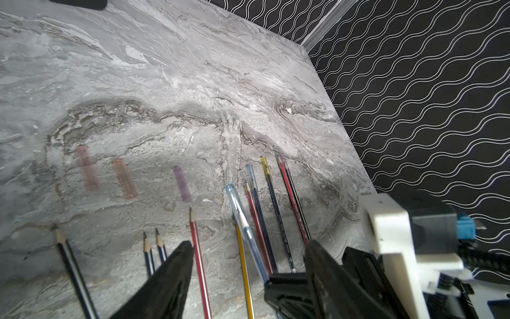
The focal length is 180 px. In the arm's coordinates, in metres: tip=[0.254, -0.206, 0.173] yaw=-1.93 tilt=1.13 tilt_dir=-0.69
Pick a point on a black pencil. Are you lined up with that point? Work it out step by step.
Black pencil: pixel (62, 244)
Going straight down, the gripper lands at: (173, 262)
Offset right in the image ≈ -0.100 m
Offset up in the image ≈ 0.010 m
Image right, in the arm's axes = (cos(yaw), sin(yaw)) = (cos(-1.93), sin(-1.93)) = (-0.352, -0.936)
Image up, in the arm's axes = (-sin(yaw), cos(yaw)) = (0.936, -0.352)
Move = offset right × image right + offset up × image up = -0.100 × (-0.352, -0.936) + 0.010 × (0.936, -0.352) = (0.045, 0.090) m
Goal = tip + move = (0.254, -0.206) + (0.045, 0.090) = (0.299, -0.116) m
Distance to move = √(0.045² + 0.090²) = 0.101 m
Lined up (within 0.02 m)? 0.101 ≥ 0.02, so no
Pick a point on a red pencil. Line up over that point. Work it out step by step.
Red pencil: pixel (200, 273)
Going straight down, the gripper lands at: (173, 262)
Offset right in the image ≈ 0.034 m
Offset up in the image ≈ -0.010 m
Image right, in the arm's axes = (cos(yaw), sin(yaw)) = (cos(-1.93), sin(-1.93)) = (-0.352, -0.936)
Image up, in the arm's axes = (-sin(yaw), cos(yaw)) = (0.936, -0.352)
Move = offset right × image right + offset up × image up = 0.034 × (-0.352, -0.936) + (-0.010) × (0.936, -0.352) = (-0.021, -0.028) m
Goal = tip + move = (0.254, -0.206) + (-0.021, -0.028) = (0.233, -0.234) m
Distance to move = √((-0.021)² + (-0.028)²) = 0.035 m
Already lined up (within 0.02 m)? 0.035 ≥ 0.02, so no
